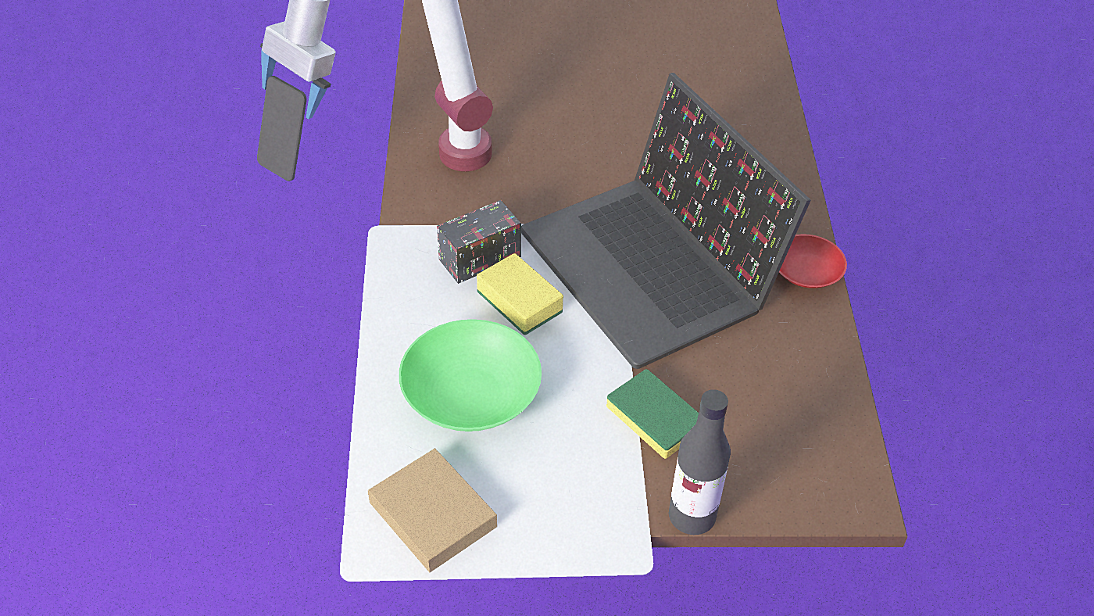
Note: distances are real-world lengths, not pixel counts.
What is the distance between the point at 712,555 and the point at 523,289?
94.8 cm

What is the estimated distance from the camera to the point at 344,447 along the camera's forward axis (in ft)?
8.624

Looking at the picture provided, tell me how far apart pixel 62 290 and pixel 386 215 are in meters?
1.342

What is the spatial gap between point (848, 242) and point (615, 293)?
1.448 metres

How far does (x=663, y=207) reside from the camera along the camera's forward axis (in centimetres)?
191.9

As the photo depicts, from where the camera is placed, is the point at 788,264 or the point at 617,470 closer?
the point at 617,470

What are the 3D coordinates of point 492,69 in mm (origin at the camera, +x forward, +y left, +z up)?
(2172, 95, 416)

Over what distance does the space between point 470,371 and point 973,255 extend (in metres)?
1.799

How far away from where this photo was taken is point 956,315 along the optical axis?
115.15 inches

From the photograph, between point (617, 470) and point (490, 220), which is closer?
point (617, 470)

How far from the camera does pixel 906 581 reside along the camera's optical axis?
2439 millimetres

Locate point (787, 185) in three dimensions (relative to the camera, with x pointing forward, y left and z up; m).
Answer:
(1.684, -0.326, 0.166)

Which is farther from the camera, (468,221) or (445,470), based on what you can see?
(468,221)

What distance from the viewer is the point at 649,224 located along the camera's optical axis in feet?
6.215

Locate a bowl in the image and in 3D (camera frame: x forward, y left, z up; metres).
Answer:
(813,262), at (1.862, -0.400, 0.069)

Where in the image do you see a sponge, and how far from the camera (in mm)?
(653,412), 1636 mm

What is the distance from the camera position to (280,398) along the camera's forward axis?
2714 mm

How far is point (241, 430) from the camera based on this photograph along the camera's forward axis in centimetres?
265.3

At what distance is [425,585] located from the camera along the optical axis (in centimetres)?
241.0
